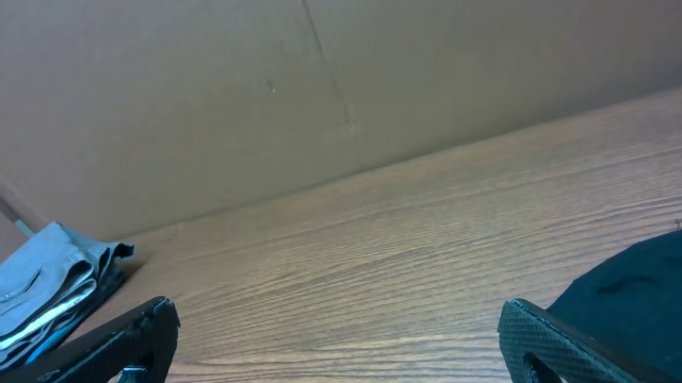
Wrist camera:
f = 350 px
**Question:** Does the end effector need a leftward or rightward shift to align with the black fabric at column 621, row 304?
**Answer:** Going by the photo, right.

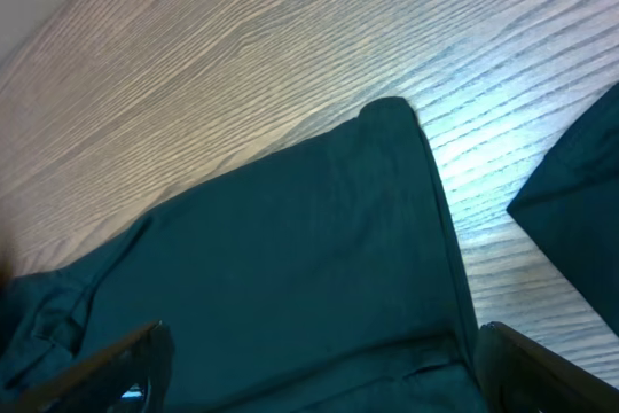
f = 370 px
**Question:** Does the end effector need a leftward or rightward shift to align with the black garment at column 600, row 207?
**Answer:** Going by the photo, right.

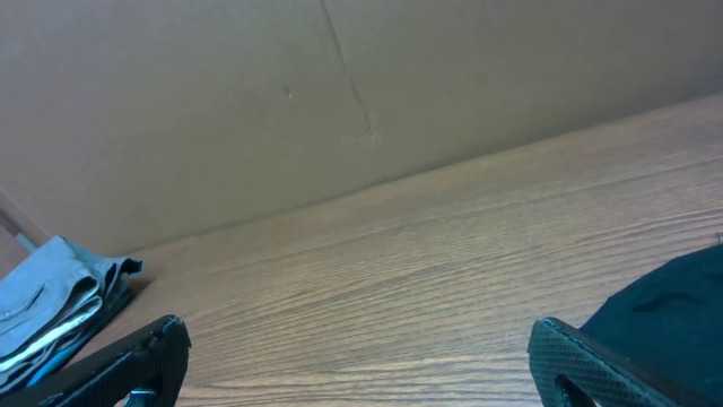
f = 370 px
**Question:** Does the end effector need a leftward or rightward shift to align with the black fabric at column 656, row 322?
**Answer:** Going by the photo, right.

